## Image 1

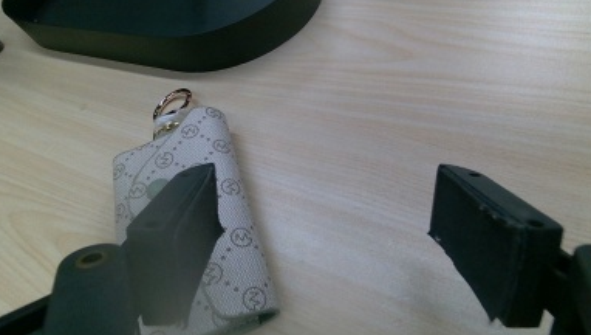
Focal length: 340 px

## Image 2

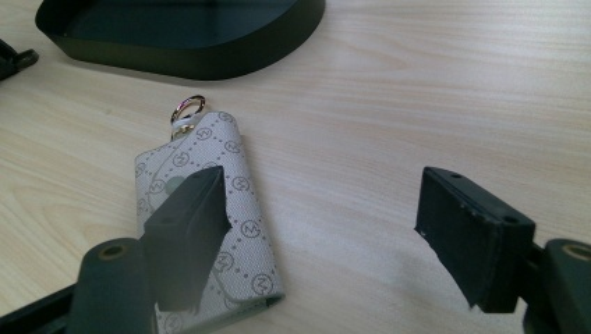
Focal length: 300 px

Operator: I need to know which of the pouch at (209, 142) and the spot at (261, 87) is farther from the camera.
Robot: spot at (261, 87)
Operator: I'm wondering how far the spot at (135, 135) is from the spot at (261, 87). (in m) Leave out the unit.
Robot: 0.095
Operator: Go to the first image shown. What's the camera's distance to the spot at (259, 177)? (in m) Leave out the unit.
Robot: 0.172
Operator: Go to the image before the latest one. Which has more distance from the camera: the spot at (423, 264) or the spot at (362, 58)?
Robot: spot at (362, 58)
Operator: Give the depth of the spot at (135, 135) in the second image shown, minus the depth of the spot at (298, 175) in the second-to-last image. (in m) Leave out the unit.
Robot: 0.046
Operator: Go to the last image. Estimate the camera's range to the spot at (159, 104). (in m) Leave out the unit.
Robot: 0.225
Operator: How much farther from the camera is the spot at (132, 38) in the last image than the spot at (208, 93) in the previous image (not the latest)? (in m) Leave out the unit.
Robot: 0.072
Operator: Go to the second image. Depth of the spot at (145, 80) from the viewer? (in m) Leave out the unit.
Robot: 0.246
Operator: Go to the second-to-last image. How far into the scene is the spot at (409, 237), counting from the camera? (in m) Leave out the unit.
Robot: 0.141
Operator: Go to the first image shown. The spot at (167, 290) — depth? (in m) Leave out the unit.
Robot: 0.070
